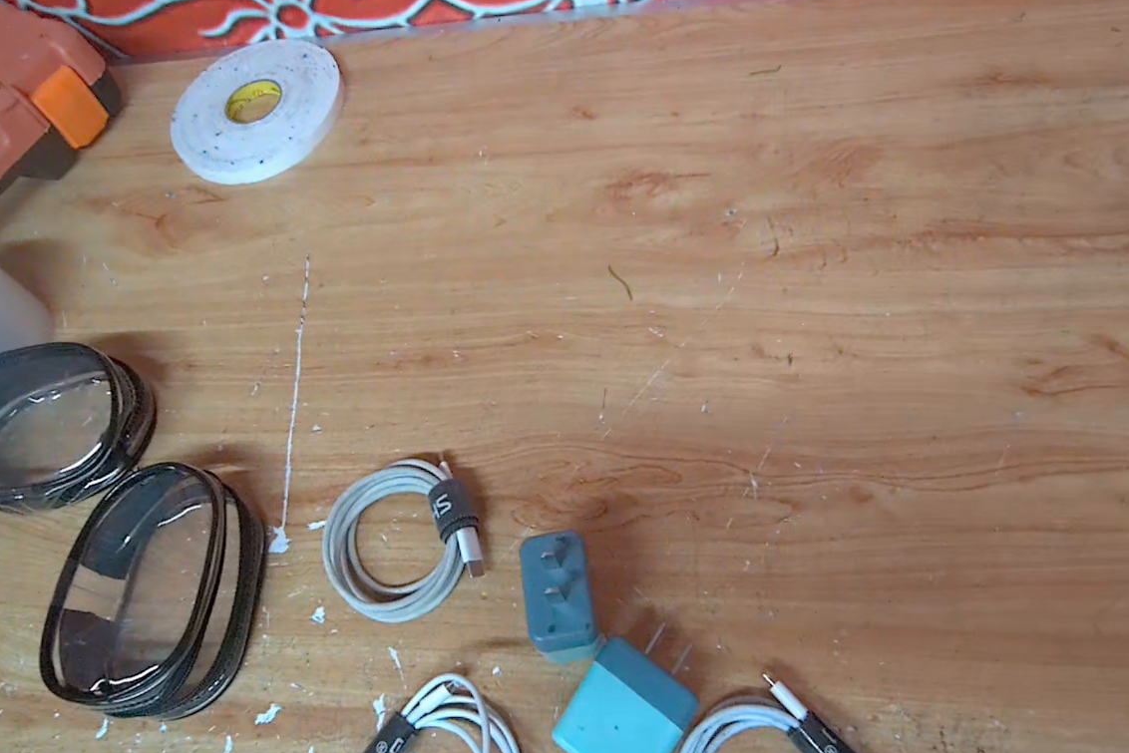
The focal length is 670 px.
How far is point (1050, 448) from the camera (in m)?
0.302
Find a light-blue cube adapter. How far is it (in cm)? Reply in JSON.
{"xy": [628, 717], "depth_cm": 25.5}
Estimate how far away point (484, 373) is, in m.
0.363
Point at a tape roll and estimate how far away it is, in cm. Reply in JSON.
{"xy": [256, 110], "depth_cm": 47.9}
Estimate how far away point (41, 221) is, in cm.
46.8
